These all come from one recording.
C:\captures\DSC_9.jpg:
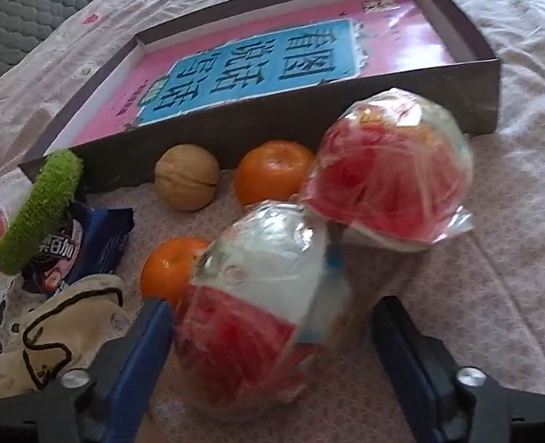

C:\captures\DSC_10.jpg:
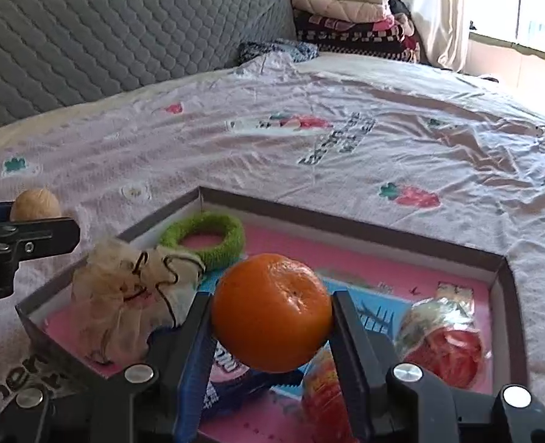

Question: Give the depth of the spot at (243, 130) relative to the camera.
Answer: 0.590 metres

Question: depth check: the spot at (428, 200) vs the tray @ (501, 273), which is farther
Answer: The spot at (428, 200)

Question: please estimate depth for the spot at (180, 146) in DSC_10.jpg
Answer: 0.518 metres

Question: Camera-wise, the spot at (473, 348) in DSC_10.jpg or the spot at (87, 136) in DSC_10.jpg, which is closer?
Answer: The spot at (473, 348) in DSC_10.jpg

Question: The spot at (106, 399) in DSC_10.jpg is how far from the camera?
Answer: 0.065 metres

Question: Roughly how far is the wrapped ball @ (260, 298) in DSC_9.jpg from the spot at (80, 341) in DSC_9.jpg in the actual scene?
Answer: 0.066 metres

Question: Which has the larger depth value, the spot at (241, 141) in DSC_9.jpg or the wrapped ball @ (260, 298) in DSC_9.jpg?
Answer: The spot at (241, 141) in DSC_9.jpg

